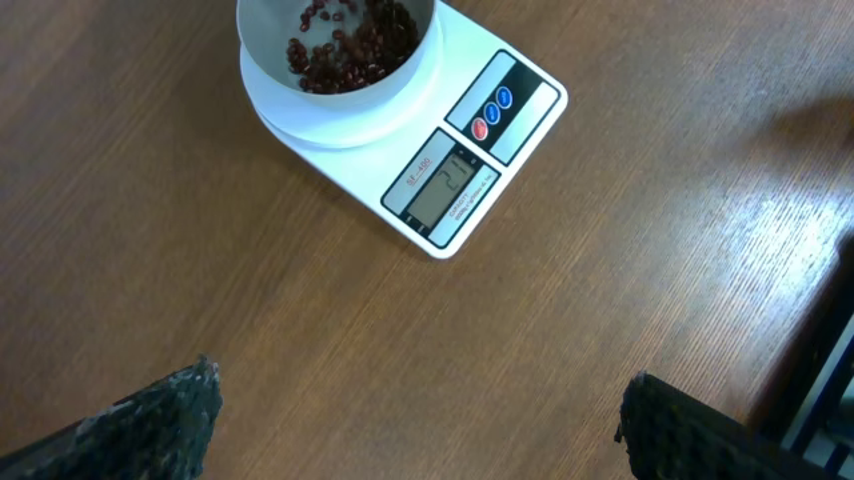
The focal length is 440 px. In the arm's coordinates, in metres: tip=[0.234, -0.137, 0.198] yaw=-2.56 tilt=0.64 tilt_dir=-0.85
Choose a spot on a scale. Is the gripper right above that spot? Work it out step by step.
Scale: at (466, 159)
Where the gripper would land: (456, 344)
Error right in the picture ≈ 0.006 m
Error up in the picture ≈ 0.126 m
Picture right, in the arm's axes = (cos(yaw), sin(yaw)) = (cos(-2.56), sin(-2.56)) = (-0.836, -0.549)
Picture up, in the arm's axes = (-sin(yaw), cos(yaw)) = (0.549, -0.836)
Move = error right · picture right + error up · picture up = 0.006 · (-0.836, -0.549) + 0.126 · (0.549, -0.836) = (0.064, -0.109) m
New position = tip + move = (0.234, -0.137) + (0.064, -0.109) = (0.298, -0.246) m
Distance to move = √(0.064² + (-0.109)²) = 0.126 m
Lined up (within 0.02 m)? 0.126 ≥ 0.02, so no
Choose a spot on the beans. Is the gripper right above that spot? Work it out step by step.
Beans: at (355, 48)
Where the gripper would land: (456, 344)
Error right in the picture ≈ -0.066 m
Error up in the picture ≈ 0.192 m
Picture right, in the arm's axes = (cos(yaw), sin(yaw)) = (cos(-2.56), sin(-2.56)) = (-0.836, -0.549)
Picture up, in the arm's axes = (-sin(yaw), cos(yaw)) = (0.549, -0.836)
Move = error right · picture right + error up · picture up = -0.066 · (-0.836, -0.549) + 0.192 · (0.549, -0.836) = (0.161, -0.124) m
New position = tip + move = (0.234, -0.137) + (0.161, -0.124) = (0.395, -0.261) m
Distance to move = √(0.161² + (-0.124)²) = 0.203 m
Lined up (within 0.02 m)? 0.203 ≥ 0.02, so no
